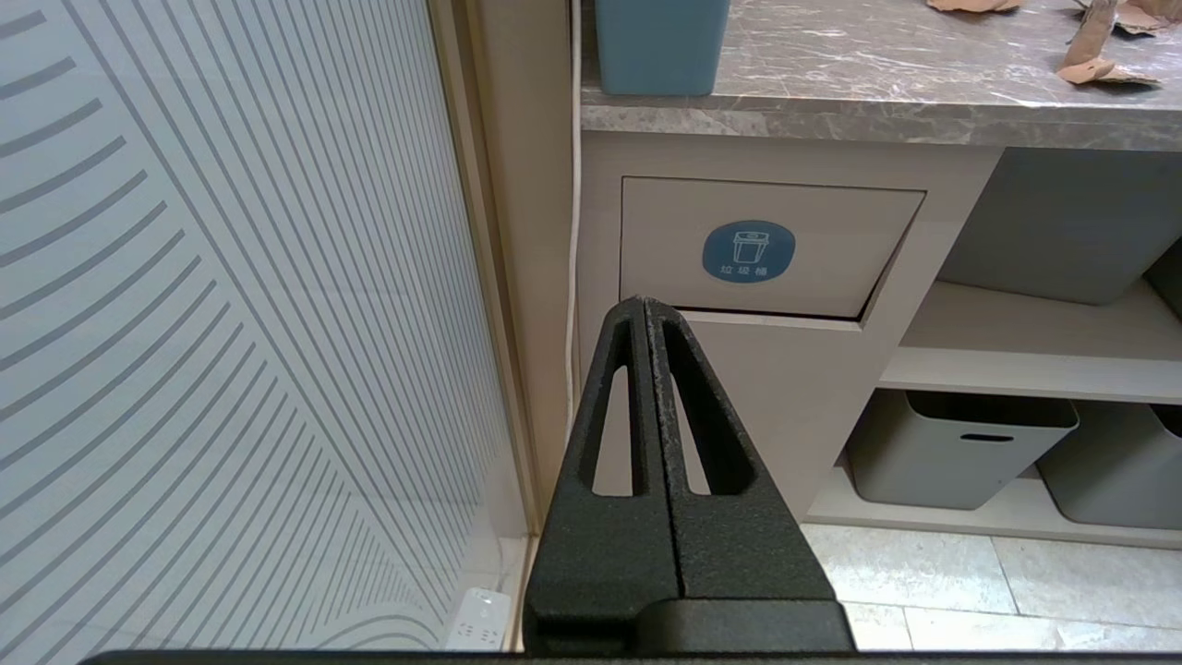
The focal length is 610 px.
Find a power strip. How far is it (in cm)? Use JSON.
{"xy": [482, 617], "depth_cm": 71.3}
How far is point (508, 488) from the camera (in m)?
0.843
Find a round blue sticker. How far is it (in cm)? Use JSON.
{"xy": [749, 247], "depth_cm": 67.8}
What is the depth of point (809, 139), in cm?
56.1
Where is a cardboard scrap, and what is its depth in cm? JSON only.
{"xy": [1085, 67], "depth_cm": 51.9}
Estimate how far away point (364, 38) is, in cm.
32.6
